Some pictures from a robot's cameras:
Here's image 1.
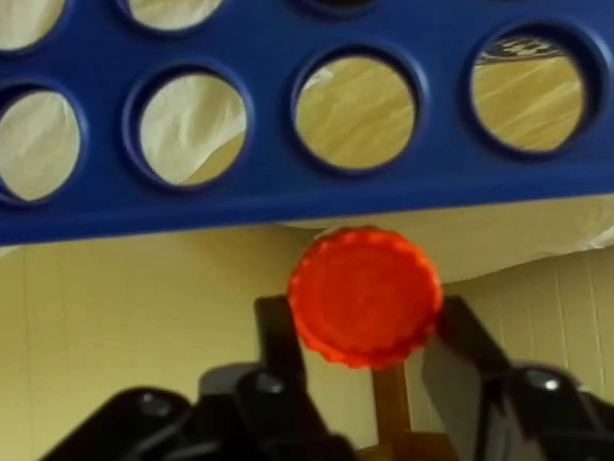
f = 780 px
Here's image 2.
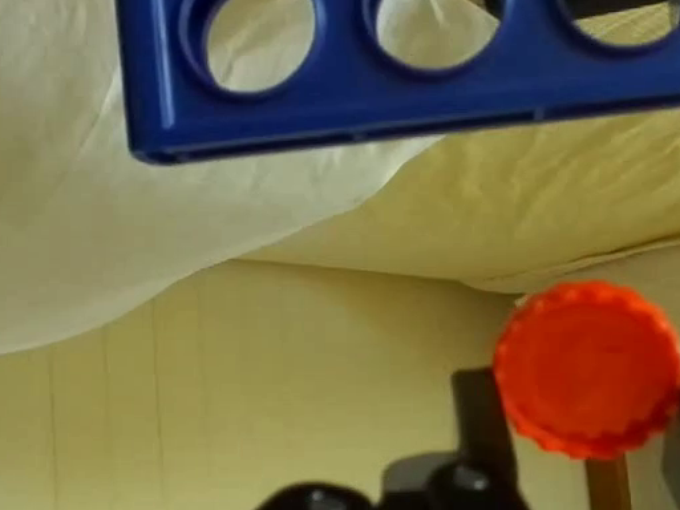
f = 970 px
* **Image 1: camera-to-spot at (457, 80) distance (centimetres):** 15.8
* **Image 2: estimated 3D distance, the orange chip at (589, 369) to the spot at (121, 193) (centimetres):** 40.8
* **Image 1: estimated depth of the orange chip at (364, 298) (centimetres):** 15.8
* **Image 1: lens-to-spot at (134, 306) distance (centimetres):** 160.5
